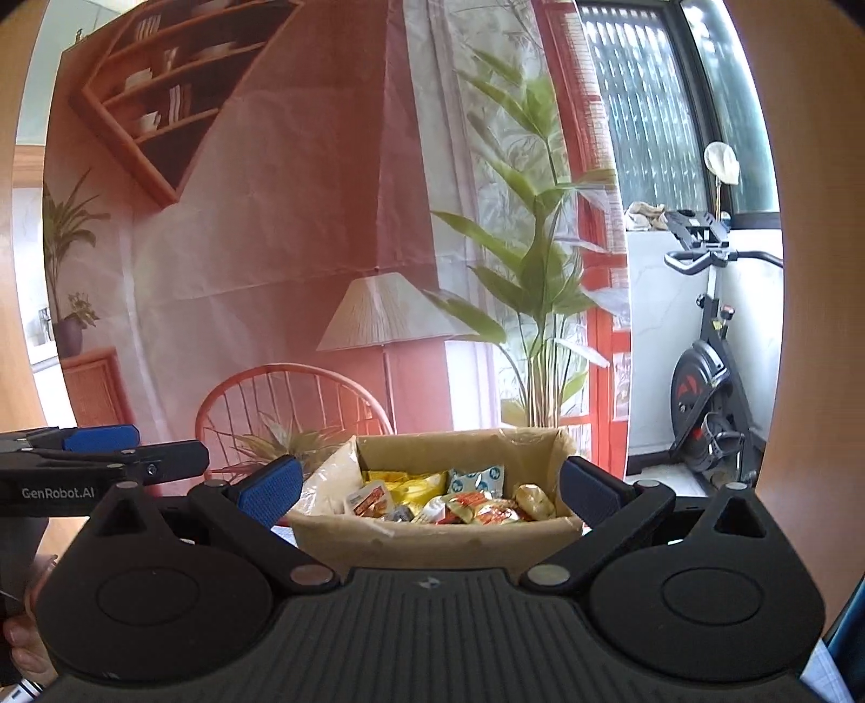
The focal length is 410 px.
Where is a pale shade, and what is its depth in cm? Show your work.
Position in the image: (379, 311)
Edge pixels: (386, 273), (395, 342)
Size in the image = sqrt((395 - 386)**2 + (342 - 273)**2) = 70 px
Real size ~ 11.8 cm
Distance from the camera = focal length * real size / size in the image = 410 * 11.8 / 70 = 69.1 cm
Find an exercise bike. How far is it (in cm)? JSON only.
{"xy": [713, 428], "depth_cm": 87.7}
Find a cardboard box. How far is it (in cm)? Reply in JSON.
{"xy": [344, 543], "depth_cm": 35.7}
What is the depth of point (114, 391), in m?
0.645
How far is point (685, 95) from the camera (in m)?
1.374
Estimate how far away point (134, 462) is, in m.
0.140
